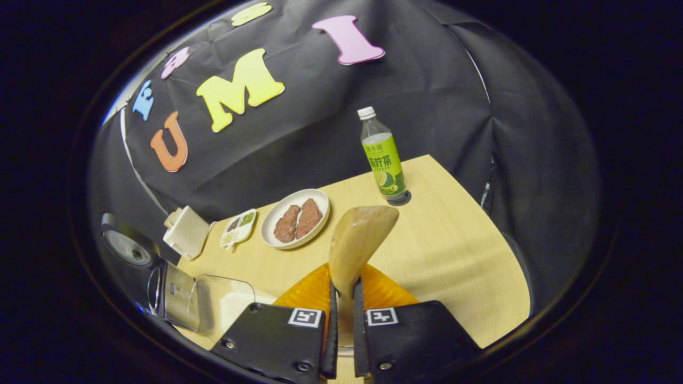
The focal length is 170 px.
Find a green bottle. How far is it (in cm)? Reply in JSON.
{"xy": [383, 157], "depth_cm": 28.9}
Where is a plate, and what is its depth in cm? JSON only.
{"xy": [295, 199], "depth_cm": 49.0}
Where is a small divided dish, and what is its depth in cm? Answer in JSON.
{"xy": [238, 229], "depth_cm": 49.4}
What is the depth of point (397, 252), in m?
0.257
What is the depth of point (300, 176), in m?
0.637
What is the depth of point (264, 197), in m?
0.685
